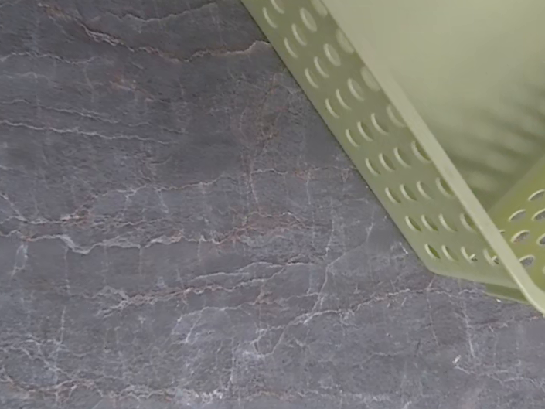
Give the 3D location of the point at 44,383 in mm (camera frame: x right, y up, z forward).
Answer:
(-88, -65, 214)

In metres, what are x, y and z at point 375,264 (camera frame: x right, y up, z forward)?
(0.050, -0.026, 0.246)

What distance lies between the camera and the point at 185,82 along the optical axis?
0.232 meters

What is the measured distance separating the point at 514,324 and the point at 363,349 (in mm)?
83

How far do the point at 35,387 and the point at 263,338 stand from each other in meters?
0.092

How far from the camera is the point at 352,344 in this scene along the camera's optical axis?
241 mm

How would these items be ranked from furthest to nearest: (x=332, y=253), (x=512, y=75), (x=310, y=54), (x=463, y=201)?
1. (x=512, y=75)
2. (x=332, y=253)
3. (x=310, y=54)
4. (x=463, y=201)

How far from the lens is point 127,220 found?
0.735ft

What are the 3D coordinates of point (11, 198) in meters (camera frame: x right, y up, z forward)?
(-0.103, 0.003, 0.215)

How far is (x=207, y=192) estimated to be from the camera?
23.2cm

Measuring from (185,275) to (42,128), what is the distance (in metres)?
0.082

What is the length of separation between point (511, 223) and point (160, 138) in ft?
0.532

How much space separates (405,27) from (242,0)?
0.082 metres

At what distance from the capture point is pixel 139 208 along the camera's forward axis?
225 mm

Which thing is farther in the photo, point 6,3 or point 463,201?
point 6,3

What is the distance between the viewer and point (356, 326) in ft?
0.793

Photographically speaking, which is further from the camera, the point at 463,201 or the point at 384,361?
the point at 384,361

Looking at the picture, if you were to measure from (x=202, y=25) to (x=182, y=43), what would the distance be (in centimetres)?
1.2

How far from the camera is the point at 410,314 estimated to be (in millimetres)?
248

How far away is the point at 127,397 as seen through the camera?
0.721 ft

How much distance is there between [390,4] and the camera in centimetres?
25.2

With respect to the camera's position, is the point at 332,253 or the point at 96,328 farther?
the point at 332,253

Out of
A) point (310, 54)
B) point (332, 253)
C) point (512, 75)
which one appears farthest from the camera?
point (512, 75)
